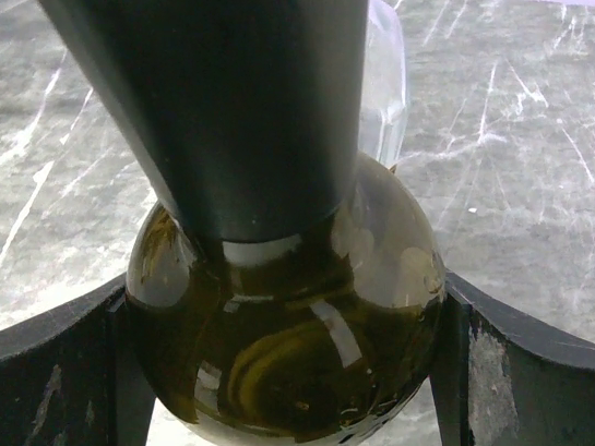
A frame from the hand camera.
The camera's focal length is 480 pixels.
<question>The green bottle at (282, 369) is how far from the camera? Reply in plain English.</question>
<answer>Roughly 9.7 cm.</answer>
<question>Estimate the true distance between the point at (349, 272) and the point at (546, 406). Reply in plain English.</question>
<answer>Somewhere around 4.4 cm.</answer>
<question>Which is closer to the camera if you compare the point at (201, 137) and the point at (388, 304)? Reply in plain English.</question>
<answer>That's the point at (201, 137).</answer>
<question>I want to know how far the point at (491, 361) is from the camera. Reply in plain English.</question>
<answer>Somewhere near 8.3 cm.</answer>
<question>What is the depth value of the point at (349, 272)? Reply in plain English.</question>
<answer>I'd say 9.8 cm.</answer>
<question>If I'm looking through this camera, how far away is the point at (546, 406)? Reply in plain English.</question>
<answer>Maybe 6.3 cm.</answer>
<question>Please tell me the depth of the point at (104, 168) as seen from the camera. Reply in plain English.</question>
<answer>Roughly 38.1 cm from the viewpoint.</answer>
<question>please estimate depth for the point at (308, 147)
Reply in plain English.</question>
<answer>I'd say 6.8 cm.</answer>
